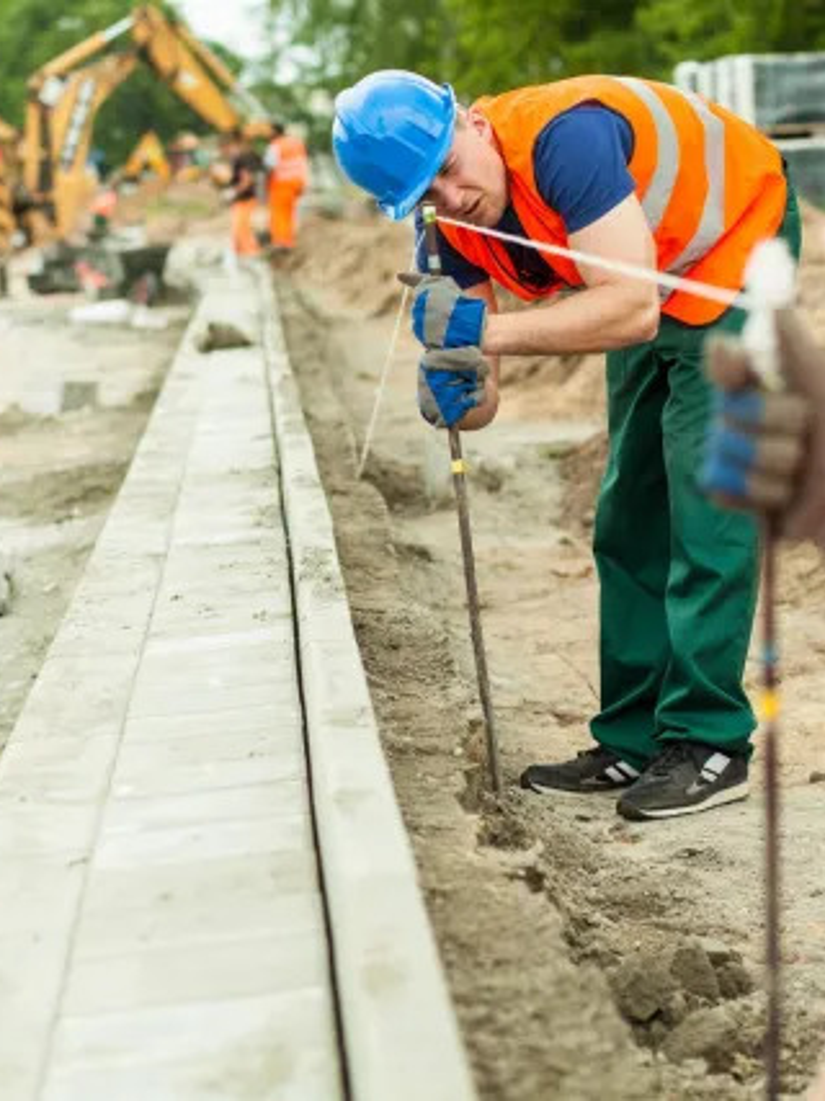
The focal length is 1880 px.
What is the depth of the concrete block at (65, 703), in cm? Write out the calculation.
Opposite edges: (11, 739), (134, 659)
Real size ~ 34.4 cm
Size in pixels = sqrt((134 - 11)**2 + (739 - 659)**2) = 147 px
Distance = focal length * real size / size in pixels = 1880 * 34.4 / 147 = 439.9 cm
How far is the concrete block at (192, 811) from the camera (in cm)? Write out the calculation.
Opposite edges: (104, 811), (305, 804)
Real size ~ 38.6 cm
Size in pixels = sqrt((305 - 104)**2 + (811 - 804)**2) = 201 px
Distance = focal length * real size / size in pixels = 1880 * 38.6 / 201 = 361.0 cm
